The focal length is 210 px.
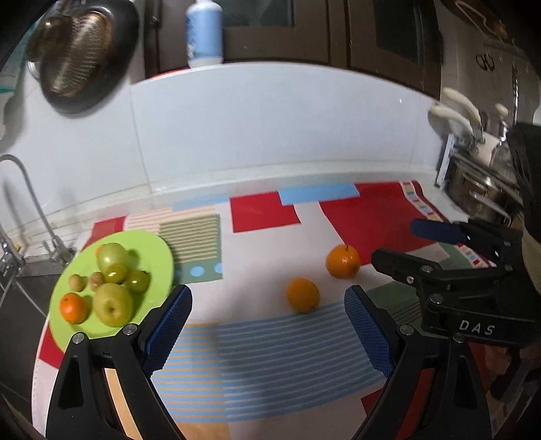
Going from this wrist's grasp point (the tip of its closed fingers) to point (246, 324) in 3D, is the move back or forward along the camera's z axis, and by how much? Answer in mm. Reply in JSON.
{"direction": "forward", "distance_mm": 62}

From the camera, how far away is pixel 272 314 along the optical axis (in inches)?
7.88

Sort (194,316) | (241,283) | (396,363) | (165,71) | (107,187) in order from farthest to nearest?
(107,187), (165,71), (241,283), (194,316), (396,363)

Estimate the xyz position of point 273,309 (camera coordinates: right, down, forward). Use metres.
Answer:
(0.005, 0.082, 0.206)

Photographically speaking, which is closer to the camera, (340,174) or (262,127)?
(262,127)

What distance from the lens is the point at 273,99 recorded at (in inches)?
11.49

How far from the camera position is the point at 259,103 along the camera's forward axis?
293 millimetres

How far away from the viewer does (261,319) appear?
0.644 ft

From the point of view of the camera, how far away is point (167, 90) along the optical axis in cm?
24.4

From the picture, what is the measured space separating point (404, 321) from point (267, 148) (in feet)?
1.090

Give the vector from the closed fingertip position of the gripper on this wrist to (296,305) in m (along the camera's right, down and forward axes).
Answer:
(0.028, 0.038, 0.060)

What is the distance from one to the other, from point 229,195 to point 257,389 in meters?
0.304

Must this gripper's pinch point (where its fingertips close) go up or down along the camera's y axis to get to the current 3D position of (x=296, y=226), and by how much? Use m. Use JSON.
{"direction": "up", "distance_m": 0.041}

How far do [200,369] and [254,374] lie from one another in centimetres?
5.0

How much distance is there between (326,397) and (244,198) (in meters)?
0.314

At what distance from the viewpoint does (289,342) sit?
6.89 inches

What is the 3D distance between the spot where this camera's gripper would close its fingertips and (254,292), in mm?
100

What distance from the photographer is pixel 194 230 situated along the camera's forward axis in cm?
30.8

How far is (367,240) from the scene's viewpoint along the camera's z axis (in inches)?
11.20

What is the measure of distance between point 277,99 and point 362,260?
28.0 cm

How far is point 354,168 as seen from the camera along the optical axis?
0.388 meters

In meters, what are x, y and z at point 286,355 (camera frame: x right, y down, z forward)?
(0.017, 0.114, 0.164)

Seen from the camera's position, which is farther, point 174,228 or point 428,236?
point 174,228

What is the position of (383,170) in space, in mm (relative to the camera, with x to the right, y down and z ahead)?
(255, -132, 397)

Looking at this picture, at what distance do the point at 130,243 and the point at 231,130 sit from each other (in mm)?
243

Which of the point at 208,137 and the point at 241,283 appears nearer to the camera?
the point at 241,283

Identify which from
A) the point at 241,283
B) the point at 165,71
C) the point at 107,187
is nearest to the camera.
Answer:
the point at 241,283
